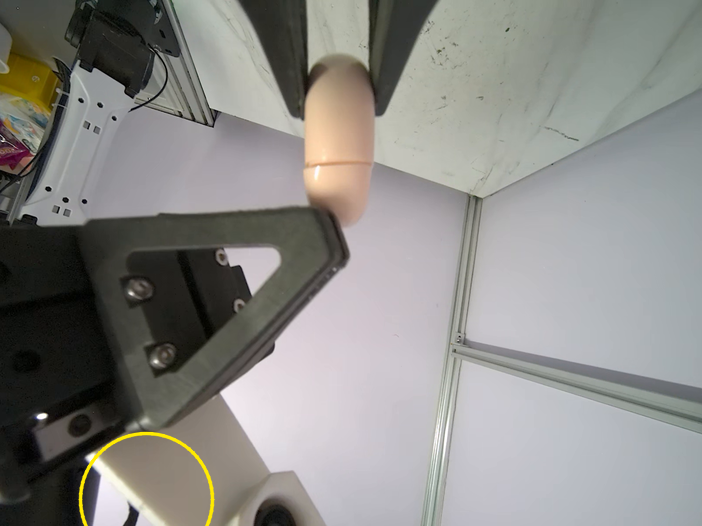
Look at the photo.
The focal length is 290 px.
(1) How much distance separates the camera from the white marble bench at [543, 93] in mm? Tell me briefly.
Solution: About 459 millimeters.
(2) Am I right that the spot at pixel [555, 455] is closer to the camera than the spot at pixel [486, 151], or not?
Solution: yes
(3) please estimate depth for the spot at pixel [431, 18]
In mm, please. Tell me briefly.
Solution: I'd say 384 millimeters.
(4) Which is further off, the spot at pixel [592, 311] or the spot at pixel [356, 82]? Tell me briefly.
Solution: The spot at pixel [592, 311] is the farther one.
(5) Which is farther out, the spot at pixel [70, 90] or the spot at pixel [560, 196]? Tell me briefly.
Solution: The spot at pixel [560, 196] is further away.
